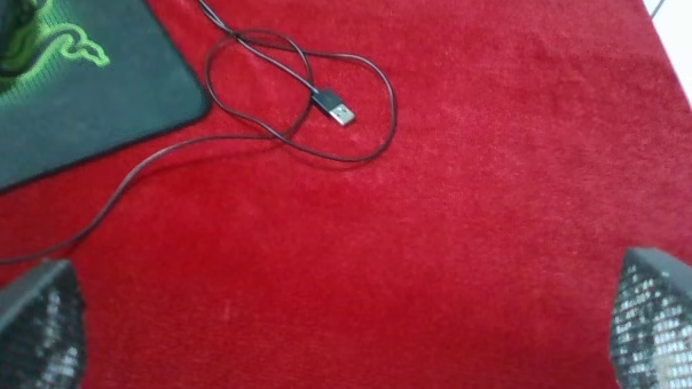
How far does the hand need to go straight ahead to be even with the USB plug? In cm, please.
Answer: 34.3
